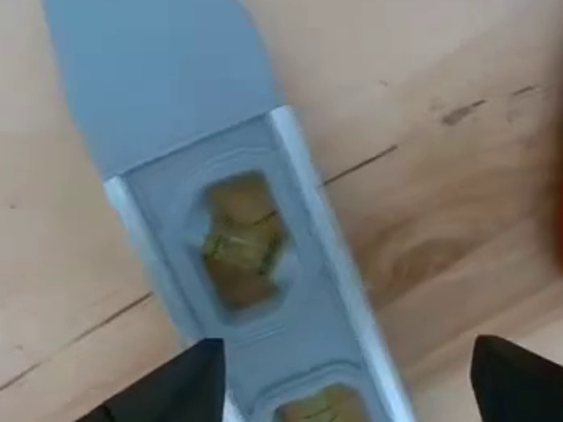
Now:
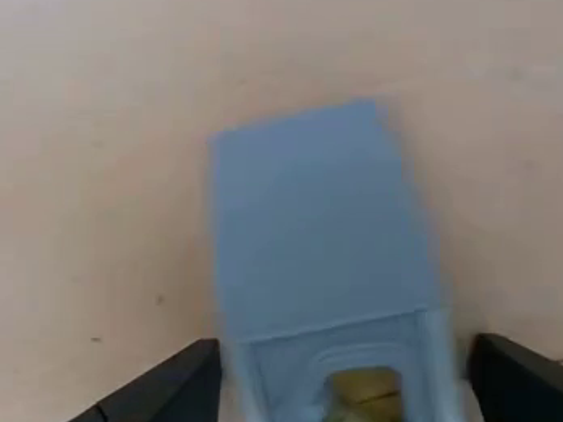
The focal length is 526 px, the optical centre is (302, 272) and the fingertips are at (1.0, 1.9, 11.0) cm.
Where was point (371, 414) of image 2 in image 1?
[255, 237]
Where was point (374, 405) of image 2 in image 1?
[259, 227]
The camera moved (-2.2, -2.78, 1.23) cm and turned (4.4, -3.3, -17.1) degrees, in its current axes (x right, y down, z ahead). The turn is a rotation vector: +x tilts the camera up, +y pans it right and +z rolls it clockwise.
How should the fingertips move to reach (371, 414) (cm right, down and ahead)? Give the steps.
Same point in image 1: (255, 237)
Lens distortion: small
With the camera's turn undone = (255, 237) rotated by (-4.4, 3.3, 17.1) degrees = (291, 269)
Shift in y = 269 - 414 = -145 px
Pixels from centre = 269 - 272 = -3 px
Depth = (focal length × move down - pixels from centre × move ahead) / shift = (526 × (-2.78) - (-3) × 1.23) / (-145) = (-1462.28 - (-3.69)) / (-145) = -1458.59 / (-145) = 10.1 cm
Right of the camera = (x - centre x) × depth / focal length = (371 - 302) × 10.1 / 526 = 1.3 cm
Down from the camera = (y - centre y) × depth / focal length = (414 - 272) × 10.1 / 526 = 2.7 cm
Offset = (right, down, depth) - fingertips = (1.3, 2.7, 10.1) - (1.0, 1.9, 11.0) = (0.3, 0.8, -0.9) cm
Between the fingers? yes
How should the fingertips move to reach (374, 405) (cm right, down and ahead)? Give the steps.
Same point in image 1: (259, 227)
Lens distortion: small
With the camera's turn undone = (259, 227) rotated by (-4.4, 3.3, 17.1) degrees = (298, 261)
Shift in y = 261 - 405 = -144 px
Pixels from centre = 261 - 272 = -11 px
Depth = (focal length × move down - pixels from centre × move ahead) / shift = (526 × (-2.78) - (-11) × 1.23) / (-144) = (-1462.28 - (-13.53)) / (-144) = -1448.75 / (-144) = 10.1 cm
Right of the camera = (x - centre x) × depth / focal length = (374 - 302) × 10.1 / 526 = 1.4 cm
Down from the camera = (y - centre y) × depth / focal length = (405 - 272) × 10.1 / 526 = 2.6 cm
Offset = (right, down, depth) - fingertips = (1.4, 2.6, 10.1) - (1.0, 1.9, 11.0) = (0.4, 0.7, -0.9) cm
Between the fingers? yes
